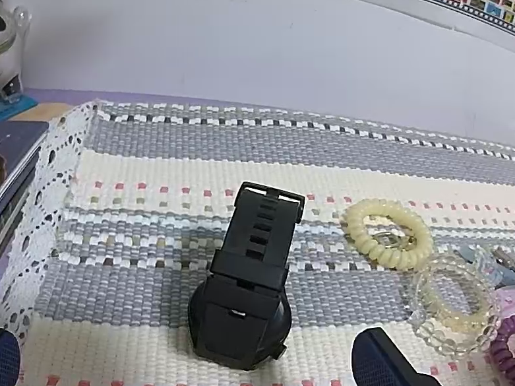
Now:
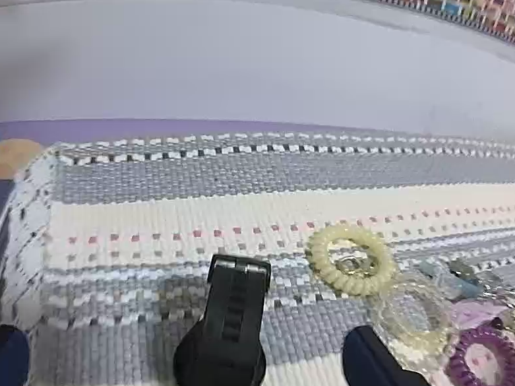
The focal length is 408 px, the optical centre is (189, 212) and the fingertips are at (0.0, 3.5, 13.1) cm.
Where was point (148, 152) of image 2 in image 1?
[187, 117]
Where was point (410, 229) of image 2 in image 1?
[450, 217]
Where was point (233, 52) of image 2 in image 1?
[278, 36]
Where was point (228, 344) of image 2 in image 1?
[250, 261]
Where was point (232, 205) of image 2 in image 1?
[268, 172]
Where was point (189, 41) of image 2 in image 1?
[236, 21]
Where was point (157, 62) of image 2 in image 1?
[203, 39]
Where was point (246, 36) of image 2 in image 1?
[292, 21]
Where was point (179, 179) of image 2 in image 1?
[215, 144]
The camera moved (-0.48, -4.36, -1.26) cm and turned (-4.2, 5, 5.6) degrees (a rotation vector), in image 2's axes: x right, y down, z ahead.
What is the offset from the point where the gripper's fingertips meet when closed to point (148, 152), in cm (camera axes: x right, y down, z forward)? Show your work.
In image 1: (187, 117)
Lens distortion: small
Without the rotation = (187, 117) rotated by (4.2, -5, -5.6) degrees = (140, 87)
Parallax in y = 87 − 152 = -65 px
Pixels from centre = 87 − 212 = -125 px
Depth = (focal length × move down − pixels from centre × move ahead) / parallax = (408 × (-4.36) − (-125) × (-1.26)) / (-65) = (-1778.88 − 157.5) / (-65) = -1936.38 / (-65) = 29.8 cm
Right of the camera = (x − centre x) × depth / focal length = (148 − 189) × 29.8 / 408 = -3.0 cm
Down from the camera = (y − centre y) × depth / focal length = (152 − 212) × 29.8 / 408 = -4.4 cm
From the fingertips = (right, down, depth) − fingertips = (-3.0, -4.4, 29.8) − (0.0, 3.5, 13.1) = (-3.0, -7.9, 16.7) cm
Between the fingers? no
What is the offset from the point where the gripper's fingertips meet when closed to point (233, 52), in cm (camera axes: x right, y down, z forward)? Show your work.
In image 1: (278, 36)
Lens distortion: too large to triangulate
Depth by eye ≈ 32.3 cm
Right of the camera ≈ 3.7 cm
Down from the camera ≈ -13.4 cm
From the fingertips = (right, down, depth) − fingertips = (3.7, -13.4, 32.3) − (0.0, 3.5, 13.1) = (3.7, -16.9, 19.2) cm
Between the fingers? no
